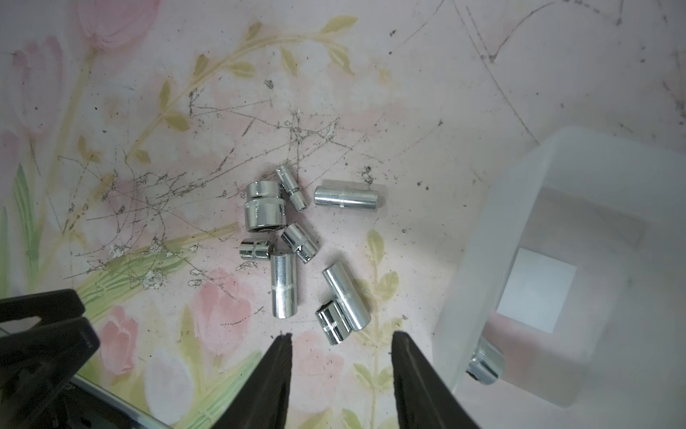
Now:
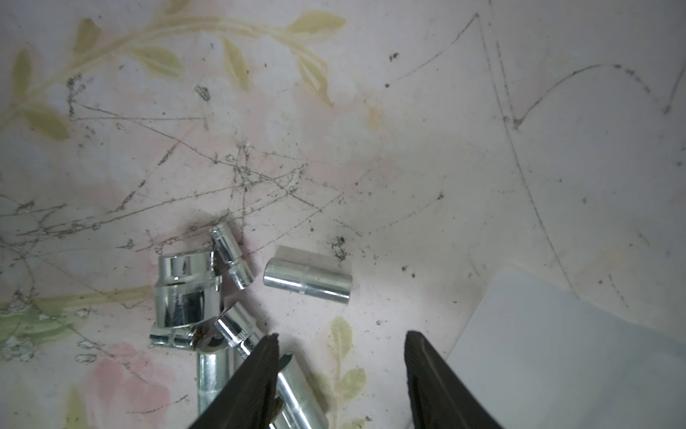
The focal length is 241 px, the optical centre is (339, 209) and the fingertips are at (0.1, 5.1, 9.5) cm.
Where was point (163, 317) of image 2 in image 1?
[250, 222]
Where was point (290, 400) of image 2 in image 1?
[336, 292]
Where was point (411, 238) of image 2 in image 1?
[422, 159]
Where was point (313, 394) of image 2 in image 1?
[357, 293]
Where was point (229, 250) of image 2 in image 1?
[289, 182]
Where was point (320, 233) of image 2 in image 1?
[352, 166]
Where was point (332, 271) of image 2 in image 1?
[363, 189]
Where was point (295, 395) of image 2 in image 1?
[339, 287]
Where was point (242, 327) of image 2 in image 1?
[300, 237]
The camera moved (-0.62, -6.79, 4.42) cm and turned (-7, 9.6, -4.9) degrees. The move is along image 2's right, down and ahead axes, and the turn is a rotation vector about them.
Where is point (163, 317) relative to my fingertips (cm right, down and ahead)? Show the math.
Match in image 1: (250, 222)
Lens distortion: small
Without the rotation = (250, 222) rotated by (7, -9.6, 4.9) degrees = (201, 182)
Disparity in y = 182 − 317 = -135 px
Pixels from centre = 182 − 209 = -27 px
Depth = (focal length × move down − pixels from centre × move ahead) ÷ disparity = (241 × (-6.79) − (-27) × 4.42) ÷ (-135) = (-1636.39 − (-119.34)) ÷ (-135) = -1517.05 ÷ (-135) = 11.2 cm
Right of the camera ≈ -8.2 cm
Down from the camera ≈ 4.7 cm
Offset = (right, down, depth) − fingertips = (-8.2, 4.7, 11.2) − (0.1, 5.1, 9.5) = (-8.3, -0.4, 1.7) cm
Between the fingers? no
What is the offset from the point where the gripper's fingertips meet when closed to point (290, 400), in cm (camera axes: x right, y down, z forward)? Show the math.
Match in image 1: (336, 292)
Lens distortion: small
Without the rotation = (336, 292) rotated by (7, -9.6, 4.9) degrees = (290, 259)
Disparity in y = 259 − 400 = -141 px
Pixels from centre = 259 − 209 = 50 px
Depth = (focal length × move down − pixels from centre × move ahead) ÷ disparity = (241 × (-6.79) − 50 × 4.42) ÷ (-141) = (-1636.39 − 221) ÷ (-141) = -1857.39 ÷ (-141) = 13.2 cm
Right of the camera ≈ -2.7 cm
Down from the camera ≈ 9.8 cm
Offset = (right, down, depth) − fingertips = (-2.7, 9.8, 13.2) − (0.1, 5.1, 9.5) = (-2.8, 4.7, 3.7) cm
Between the fingers? no
